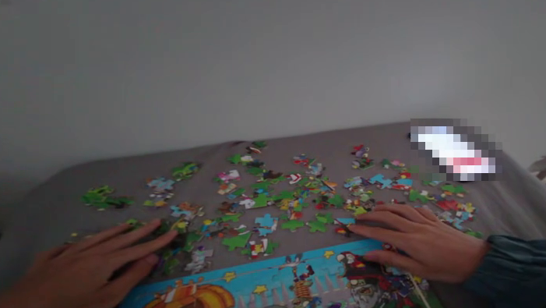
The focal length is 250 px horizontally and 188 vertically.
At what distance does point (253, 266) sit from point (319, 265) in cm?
7.2

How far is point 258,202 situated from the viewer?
1.119ft

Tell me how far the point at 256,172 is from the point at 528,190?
0.405 metres

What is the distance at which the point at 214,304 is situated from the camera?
231 mm

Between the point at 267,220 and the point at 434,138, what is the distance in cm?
34.4

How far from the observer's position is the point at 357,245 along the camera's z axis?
0.848 ft

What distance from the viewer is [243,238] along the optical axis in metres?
0.297

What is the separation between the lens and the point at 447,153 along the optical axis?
397 mm

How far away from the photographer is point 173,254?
0.980 ft

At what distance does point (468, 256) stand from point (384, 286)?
95mm

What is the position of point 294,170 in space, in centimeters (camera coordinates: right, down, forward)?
(3.2, 3.2, 39.1)

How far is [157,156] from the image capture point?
0.460 metres

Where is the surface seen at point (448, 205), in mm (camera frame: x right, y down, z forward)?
(234, 86, 283)

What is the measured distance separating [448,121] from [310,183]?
11.86 inches

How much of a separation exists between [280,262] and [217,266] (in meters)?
0.068

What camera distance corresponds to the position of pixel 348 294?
211 millimetres

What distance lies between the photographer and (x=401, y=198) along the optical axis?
0.308 metres

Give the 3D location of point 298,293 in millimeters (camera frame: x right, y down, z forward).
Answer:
(21, 185, 225)
